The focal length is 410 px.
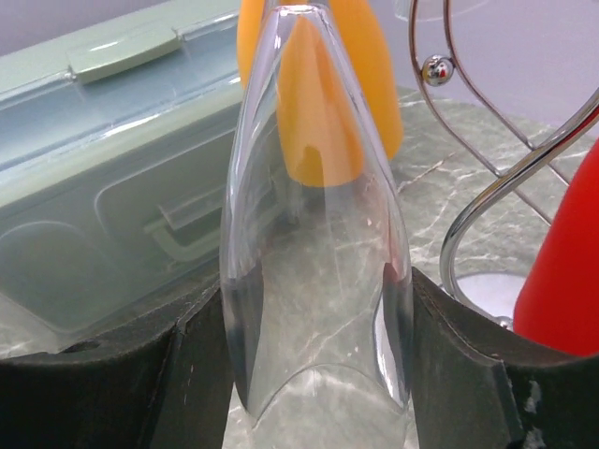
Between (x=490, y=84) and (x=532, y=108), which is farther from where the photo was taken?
(x=490, y=84)

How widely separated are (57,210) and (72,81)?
11.3cm

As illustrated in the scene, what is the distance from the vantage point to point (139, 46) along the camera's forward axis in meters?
0.36

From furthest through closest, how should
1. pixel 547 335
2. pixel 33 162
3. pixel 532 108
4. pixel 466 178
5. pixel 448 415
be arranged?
pixel 532 108, pixel 466 178, pixel 33 162, pixel 547 335, pixel 448 415

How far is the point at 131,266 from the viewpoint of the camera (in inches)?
15.58

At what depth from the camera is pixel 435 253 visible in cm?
38.9

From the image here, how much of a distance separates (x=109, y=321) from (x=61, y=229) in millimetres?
134

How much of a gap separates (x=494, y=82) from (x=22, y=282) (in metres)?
0.59

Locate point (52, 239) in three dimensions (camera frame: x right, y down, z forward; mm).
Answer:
(-192, 12, 337)

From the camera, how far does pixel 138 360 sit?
0.07m

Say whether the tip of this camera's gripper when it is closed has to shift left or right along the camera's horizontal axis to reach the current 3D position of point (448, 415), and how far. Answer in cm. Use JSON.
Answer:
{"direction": "right", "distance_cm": 2.0}

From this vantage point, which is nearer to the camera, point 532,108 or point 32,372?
point 32,372

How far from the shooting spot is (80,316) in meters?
0.41

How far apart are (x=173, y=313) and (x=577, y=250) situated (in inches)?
3.86

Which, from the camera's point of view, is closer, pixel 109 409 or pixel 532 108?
pixel 109 409

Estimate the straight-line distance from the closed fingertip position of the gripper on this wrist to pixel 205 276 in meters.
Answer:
0.32

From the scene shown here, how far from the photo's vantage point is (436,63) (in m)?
0.17

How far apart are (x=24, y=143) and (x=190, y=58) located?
153mm

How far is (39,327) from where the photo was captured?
0.40 m

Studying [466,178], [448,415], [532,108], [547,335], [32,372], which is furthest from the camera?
[532,108]

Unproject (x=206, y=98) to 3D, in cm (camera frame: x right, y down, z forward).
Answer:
(-8.0, -10.9, 36.1)

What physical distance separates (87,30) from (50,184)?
196 mm

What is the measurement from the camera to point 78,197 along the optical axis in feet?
1.08

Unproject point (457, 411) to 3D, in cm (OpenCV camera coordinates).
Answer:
(2.9, 3.4, 7.1)

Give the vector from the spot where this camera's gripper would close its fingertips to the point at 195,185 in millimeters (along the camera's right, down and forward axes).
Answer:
(-102, -53, 226)

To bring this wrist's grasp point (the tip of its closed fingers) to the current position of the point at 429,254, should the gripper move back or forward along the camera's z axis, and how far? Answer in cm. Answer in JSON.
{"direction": "forward", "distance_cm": 24.1}

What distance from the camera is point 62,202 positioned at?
1.074 feet
